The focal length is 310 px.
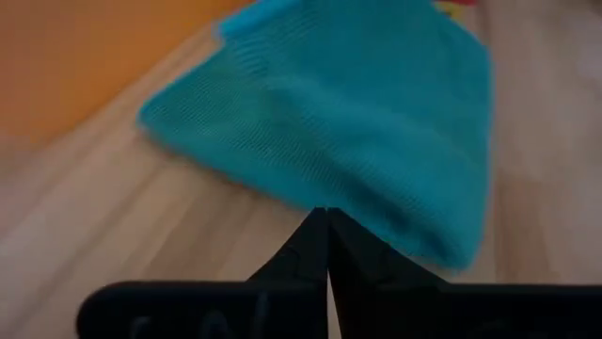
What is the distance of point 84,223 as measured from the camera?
11.3 cm

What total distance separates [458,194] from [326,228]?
0.080 m

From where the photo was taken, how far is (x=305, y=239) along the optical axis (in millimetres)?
78

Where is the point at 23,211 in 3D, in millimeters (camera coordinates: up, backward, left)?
(-14, -113, 105)

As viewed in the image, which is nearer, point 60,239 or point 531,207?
point 60,239

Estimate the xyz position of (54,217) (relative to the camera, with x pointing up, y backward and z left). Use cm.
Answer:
(-1.7, -11.3, 9.4)

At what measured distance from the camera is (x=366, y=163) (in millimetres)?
129

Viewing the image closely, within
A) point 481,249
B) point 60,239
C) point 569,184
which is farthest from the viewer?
point 569,184

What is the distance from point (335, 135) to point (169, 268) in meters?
0.084

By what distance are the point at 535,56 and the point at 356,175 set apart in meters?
0.251

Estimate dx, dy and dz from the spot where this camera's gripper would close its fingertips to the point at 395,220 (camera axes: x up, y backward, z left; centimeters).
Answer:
(-0.1, -2.1, -2.9)

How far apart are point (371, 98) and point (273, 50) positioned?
5.7 cm

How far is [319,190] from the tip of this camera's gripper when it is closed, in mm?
28

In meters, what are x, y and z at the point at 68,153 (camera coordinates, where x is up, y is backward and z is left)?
(0.008, -0.131, 0.102)

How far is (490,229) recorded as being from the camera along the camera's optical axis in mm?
141

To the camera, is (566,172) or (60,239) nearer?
(60,239)

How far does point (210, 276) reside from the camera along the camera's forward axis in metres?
0.109

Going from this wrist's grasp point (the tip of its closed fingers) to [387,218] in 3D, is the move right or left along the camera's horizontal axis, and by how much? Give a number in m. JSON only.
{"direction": "right", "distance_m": 0.026}

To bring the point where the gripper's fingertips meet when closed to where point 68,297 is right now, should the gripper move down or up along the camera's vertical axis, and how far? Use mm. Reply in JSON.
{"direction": "down", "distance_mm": 21}

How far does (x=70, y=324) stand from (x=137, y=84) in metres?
0.120

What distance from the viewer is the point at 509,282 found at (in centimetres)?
12.6

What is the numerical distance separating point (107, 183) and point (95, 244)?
0.027 meters

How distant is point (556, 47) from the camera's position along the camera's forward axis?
0.928 ft

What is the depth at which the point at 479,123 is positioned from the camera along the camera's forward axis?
0.178 m

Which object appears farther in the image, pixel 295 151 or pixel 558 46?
pixel 558 46

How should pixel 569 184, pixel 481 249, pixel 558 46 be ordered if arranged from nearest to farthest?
pixel 481 249 < pixel 569 184 < pixel 558 46

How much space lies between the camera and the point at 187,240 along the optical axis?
11.6 centimetres
